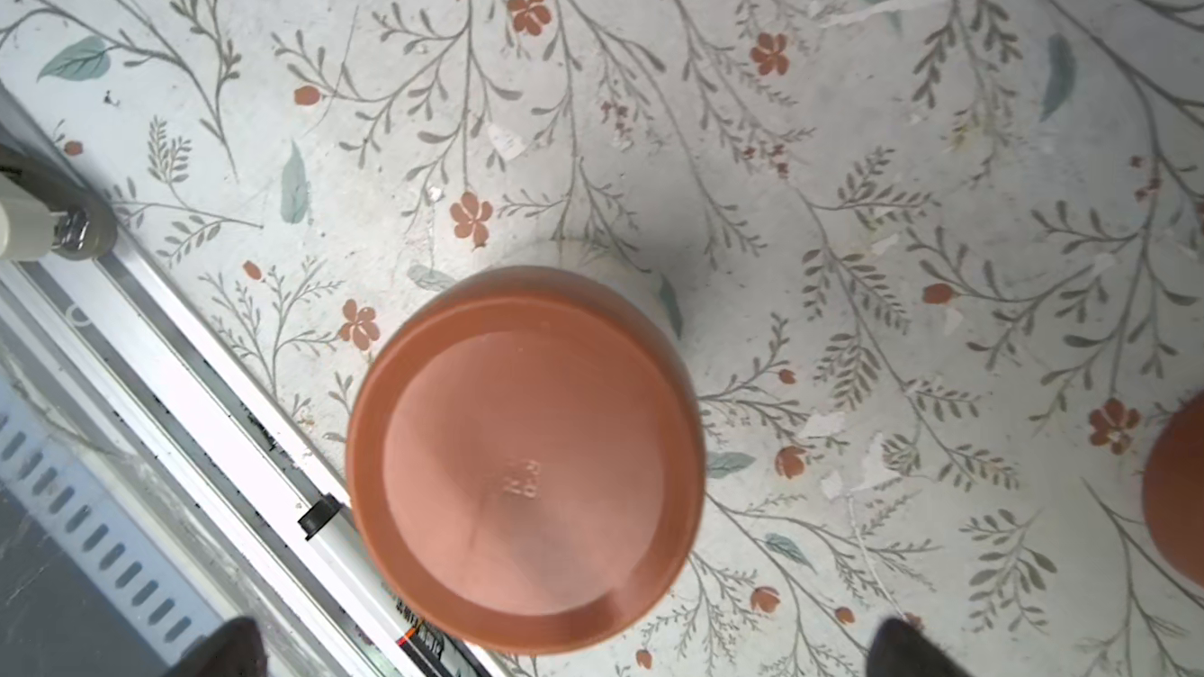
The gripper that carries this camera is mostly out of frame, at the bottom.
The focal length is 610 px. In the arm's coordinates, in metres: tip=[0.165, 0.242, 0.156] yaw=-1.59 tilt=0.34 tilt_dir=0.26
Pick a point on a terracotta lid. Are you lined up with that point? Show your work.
Terracotta lid: at (523, 437)
Spot straight below the gripper: (591, 541)
Offset right in the image ≈ -0.014 m
Offset up in the image ≈ 0.021 m
Image right, in the arm's axes = (cos(yaw), sin(yaw)) = (cos(-1.59), sin(-1.59)) = (-0.019, -1.000)
Image up, in the arm's axes = (-sin(yaw), cos(yaw)) = (1.000, -0.019)
Move = offset right × image right + offset up × image up = -0.014 × (-0.019, -1.000) + 0.021 × (1.000, -0.019) = (0.021, 0.014) m
Target = tip + move = (0.165, 0.242) + (0.021, 0.014) = (0.186, 0.256) m
Length of the move = √(0.021² + 0.014²) = 0.025 m
Lined up (within 0.02 m)? 0.025 ≥ 0.02, so no
